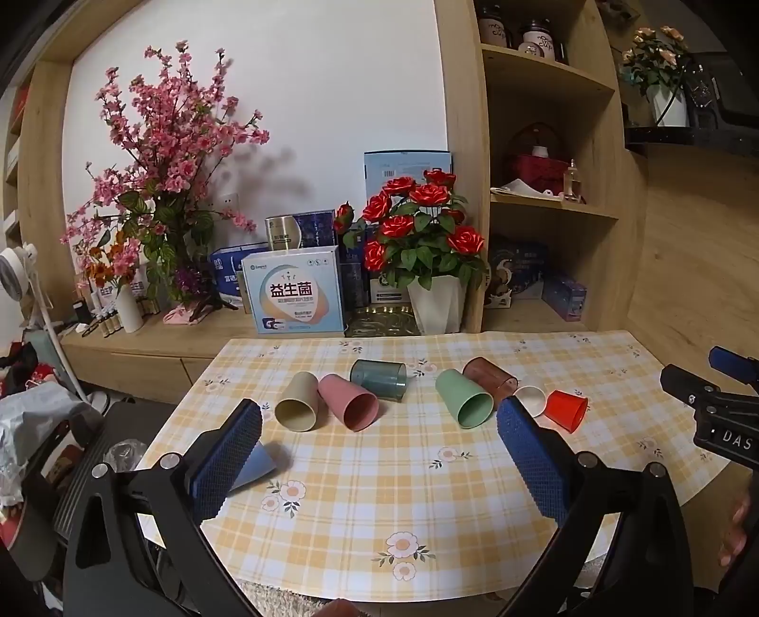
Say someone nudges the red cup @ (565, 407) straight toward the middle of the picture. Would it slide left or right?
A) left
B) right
A) left
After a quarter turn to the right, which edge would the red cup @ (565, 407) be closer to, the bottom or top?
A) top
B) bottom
B) bottom
